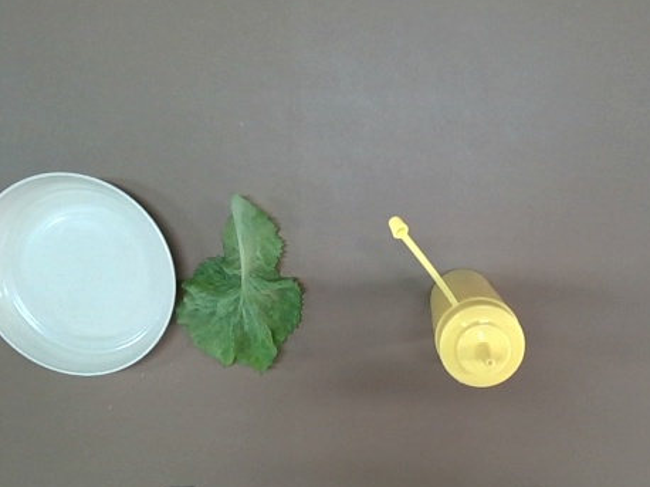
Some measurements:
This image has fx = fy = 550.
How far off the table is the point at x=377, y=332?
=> About 0 millimeters
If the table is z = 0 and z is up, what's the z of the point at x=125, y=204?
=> About 15 millimeters
